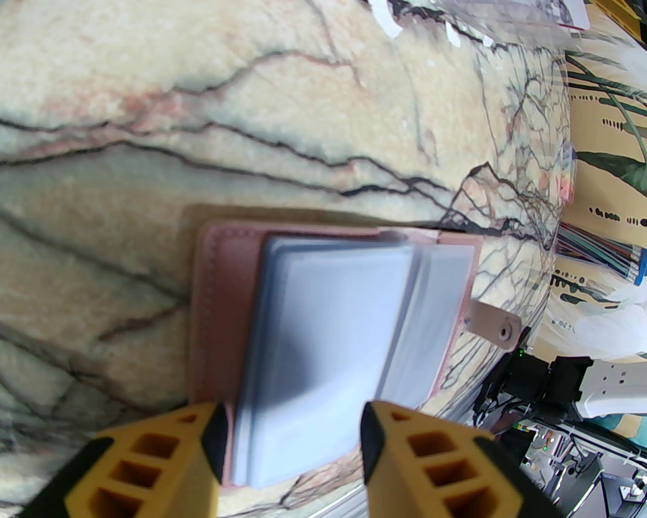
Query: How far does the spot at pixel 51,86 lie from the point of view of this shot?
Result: About 4.7 cm.
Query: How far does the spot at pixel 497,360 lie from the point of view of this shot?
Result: About 32.8 cm.
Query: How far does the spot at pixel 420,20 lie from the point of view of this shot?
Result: About 10.6 cm.
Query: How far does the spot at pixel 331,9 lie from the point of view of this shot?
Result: About 8.2 cm.
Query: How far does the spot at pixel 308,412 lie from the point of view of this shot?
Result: About 10.4 cm.
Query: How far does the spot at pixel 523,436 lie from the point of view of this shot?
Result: About 50.8 cm.
